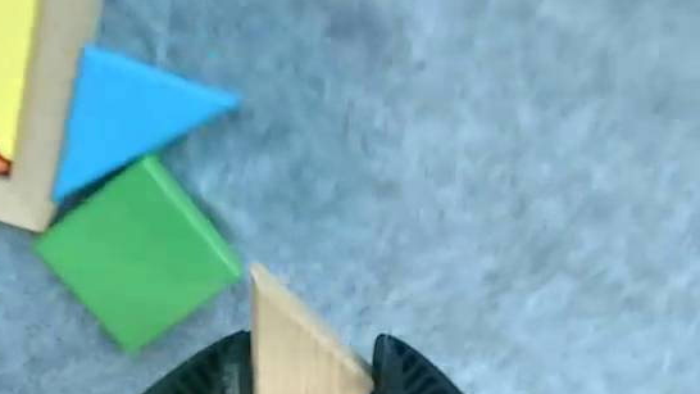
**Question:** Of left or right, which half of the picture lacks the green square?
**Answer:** right

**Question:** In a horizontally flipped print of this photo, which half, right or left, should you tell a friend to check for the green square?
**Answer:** right

